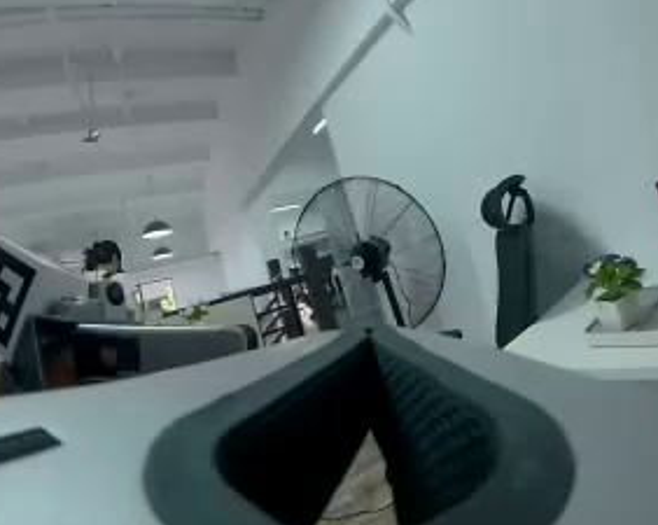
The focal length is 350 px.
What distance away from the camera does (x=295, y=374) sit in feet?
0.328

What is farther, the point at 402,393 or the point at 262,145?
the point at 262,145

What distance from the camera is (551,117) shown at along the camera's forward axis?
35.99 inches

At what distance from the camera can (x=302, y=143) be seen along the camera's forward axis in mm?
2690

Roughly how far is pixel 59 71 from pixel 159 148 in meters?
1.746

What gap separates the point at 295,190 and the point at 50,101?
8.709ft

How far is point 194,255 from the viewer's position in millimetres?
4953

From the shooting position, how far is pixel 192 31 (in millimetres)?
2608

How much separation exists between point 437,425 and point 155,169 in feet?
16.148

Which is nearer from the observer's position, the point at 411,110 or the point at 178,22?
the point at 411,110

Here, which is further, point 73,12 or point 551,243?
point 73,12

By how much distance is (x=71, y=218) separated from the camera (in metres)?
4.350

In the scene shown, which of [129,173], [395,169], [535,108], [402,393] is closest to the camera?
[402,393]

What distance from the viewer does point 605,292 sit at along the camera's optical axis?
552 millimetres

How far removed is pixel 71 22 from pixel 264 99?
1718 millimetres

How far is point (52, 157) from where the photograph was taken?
361.7 centimetres

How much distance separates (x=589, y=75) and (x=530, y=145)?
0.311m

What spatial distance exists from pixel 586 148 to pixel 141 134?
4354mm

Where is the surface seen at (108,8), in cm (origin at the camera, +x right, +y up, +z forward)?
(-166.7, 164.7, 190.1)

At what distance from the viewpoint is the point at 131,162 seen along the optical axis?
161.87 inches

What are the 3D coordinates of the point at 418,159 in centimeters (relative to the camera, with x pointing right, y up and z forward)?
(40.9, 45.5, 152.6)

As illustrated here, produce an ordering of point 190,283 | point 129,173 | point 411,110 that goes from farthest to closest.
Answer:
1. point 190,283
2. point 129,173
3. point 411,110

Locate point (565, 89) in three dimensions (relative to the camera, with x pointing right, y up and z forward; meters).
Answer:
(0.728, 0.488, 0.837)
